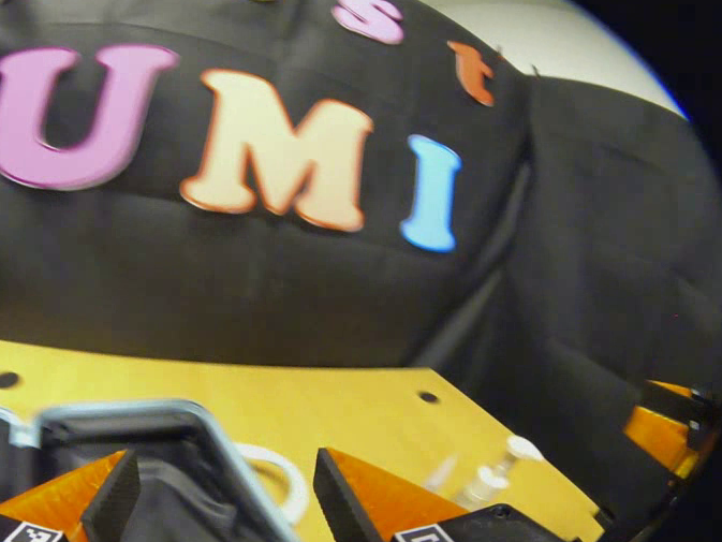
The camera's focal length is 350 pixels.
How far back from the lens is the open suitcase at 188,521? Measure in inches. Answer in JSON. -> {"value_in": 9}
how far away is point 91,229 from the camera in this shot
Measure in inches. Answer in JSON. -> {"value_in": 16}
What depth does the camera see point 212,177 at? Measure in inches. Answer in JSON. -> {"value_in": 20}
Measure the straight-line distance from point 37,177 to the open suitcase at 188,521. Measure in inches. Answer in JSON. -> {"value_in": 23}
farther from camera: point 333,155 or point 37,177? Answer in JSON. -> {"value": "point 333,155"}
Measure the straight-line distance from point 91,229 to point 356,99. Measure in inches. Answer in JSON. -> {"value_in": 22}
Is point 380,408 nearer the camera than point 41,152, or is it the reverse? Answer in JSON. -> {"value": "point 41,152"}
camera to point 356,99 distance pls
Measure in inches. Answer in JSON. -> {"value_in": 25}
